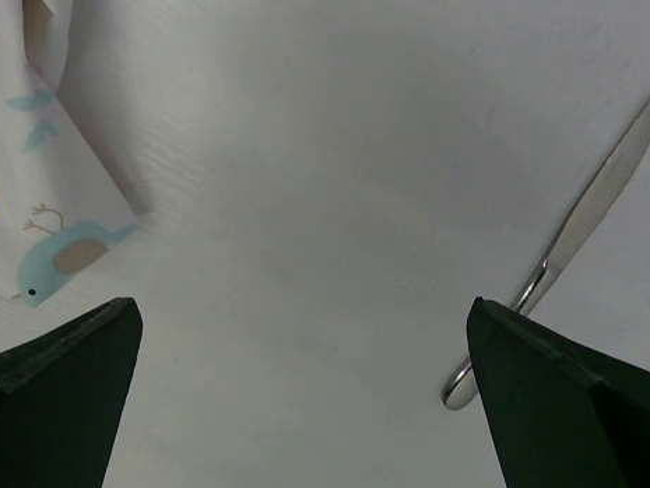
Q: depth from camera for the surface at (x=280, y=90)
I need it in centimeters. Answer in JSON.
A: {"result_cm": 23.5}
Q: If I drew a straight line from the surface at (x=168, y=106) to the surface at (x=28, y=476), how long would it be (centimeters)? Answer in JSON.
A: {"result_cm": 17.3}
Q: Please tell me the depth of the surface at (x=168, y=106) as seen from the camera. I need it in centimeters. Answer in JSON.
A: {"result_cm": 23.2}
